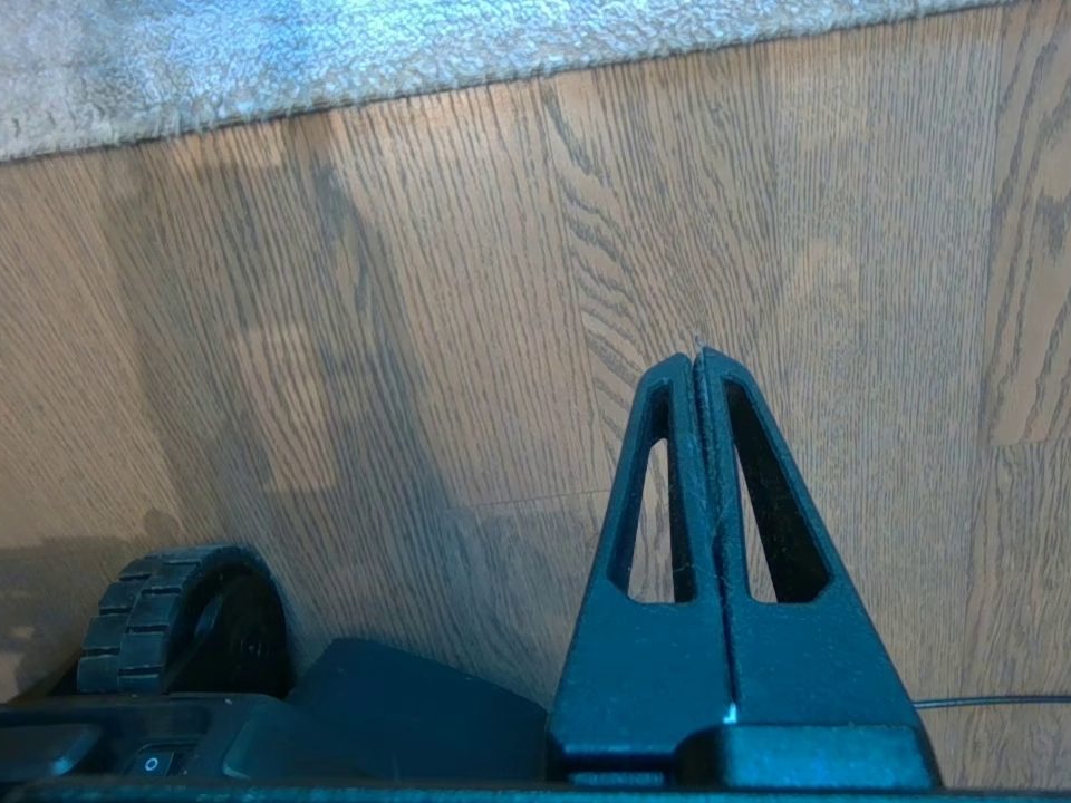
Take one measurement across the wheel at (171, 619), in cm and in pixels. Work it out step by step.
Real size ~ 13.2 cm
Endpoints: (93, 618), (285, 621)
Size in pixels = sqrt((285 - 93)**2 + (621 - 618)**2) = 192 px
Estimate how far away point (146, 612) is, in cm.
43.1
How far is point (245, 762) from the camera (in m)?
0.34
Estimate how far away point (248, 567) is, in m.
0.51
